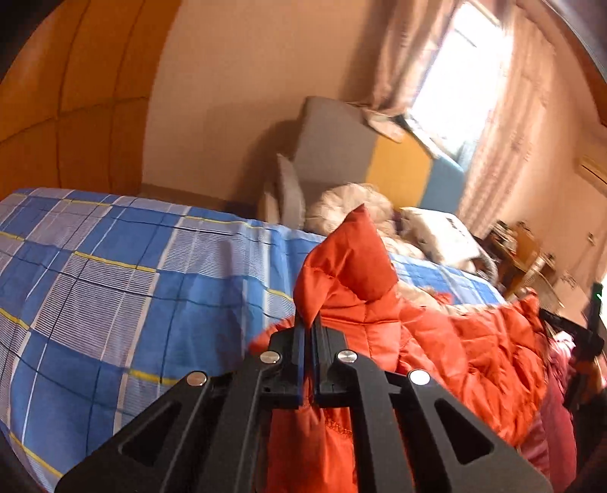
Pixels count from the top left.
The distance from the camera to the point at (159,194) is 1291 millimetres.
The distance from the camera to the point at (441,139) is 1188 millimetres.
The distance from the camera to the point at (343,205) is 854 millimetres.
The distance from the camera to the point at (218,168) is 1257 millimetres.
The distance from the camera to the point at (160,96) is 942 millimetres.
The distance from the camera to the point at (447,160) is 1069 millimetres.
